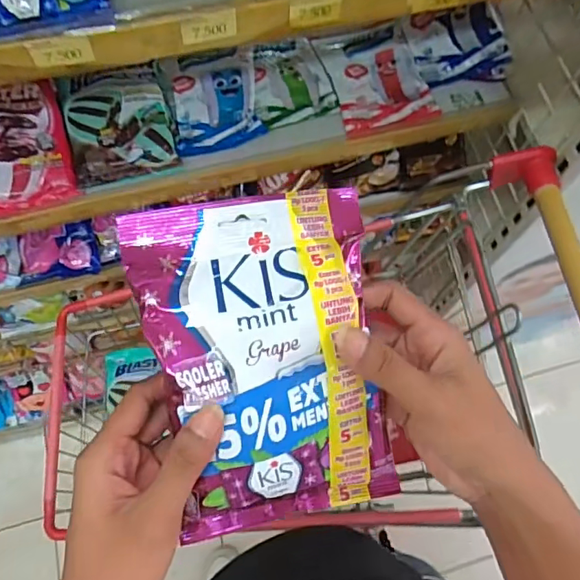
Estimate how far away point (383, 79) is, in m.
0.732
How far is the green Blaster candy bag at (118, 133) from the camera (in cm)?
68.6
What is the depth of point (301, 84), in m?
0.735
